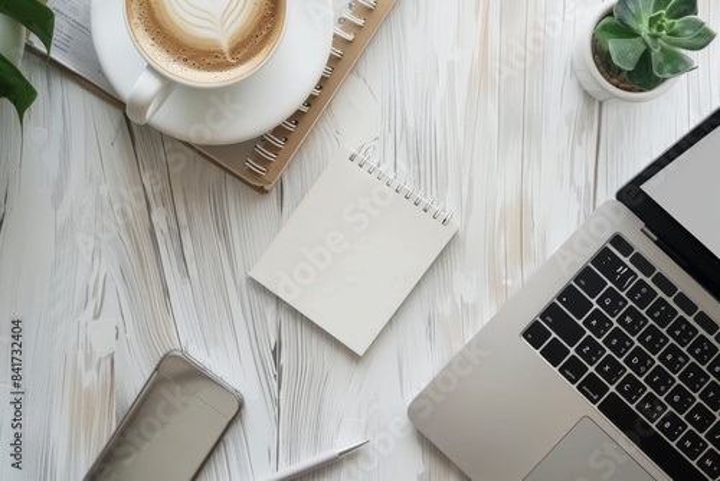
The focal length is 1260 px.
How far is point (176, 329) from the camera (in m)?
0.880
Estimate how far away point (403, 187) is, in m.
0.881
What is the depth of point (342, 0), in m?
0.877
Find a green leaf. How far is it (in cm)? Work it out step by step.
Pixel: (693, 39)
Edge pixels: (663, 41), (716, 35)
Size in pixels = sqrt((716 - 663)^2 + (41 - 35)^2) = 53 px
Physical size ≈ 3.5 cm
Distance = focal length * physical size / size in pixels = 1260 * 3.5 / 53 = 83.2 cm
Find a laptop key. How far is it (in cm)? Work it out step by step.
Pixel: (614, 268)
Edge pixels: (598, 254), (631, 282)
Size in pixels = sqrt((631 - 598)^2 + (282 - 254)^2) = 43 px
Physical size ≈ 3.0 cm
Distance = focal length * physical size / size in pixels = 1260 * 3.0 / 43 = 87.9 cm
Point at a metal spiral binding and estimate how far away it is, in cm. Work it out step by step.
Pixel: (405, 186)
Edge pixels: (350, 154), (451, 218)
Size in pixels = sqrt((451 - 350)^2 + (218 - 154)^2) = 120 px
Physical size ≈ 8.3 cm
Distance = focal length * physical size / size in pixels = 1260 * 8.3 / 120 = 87.2 cm
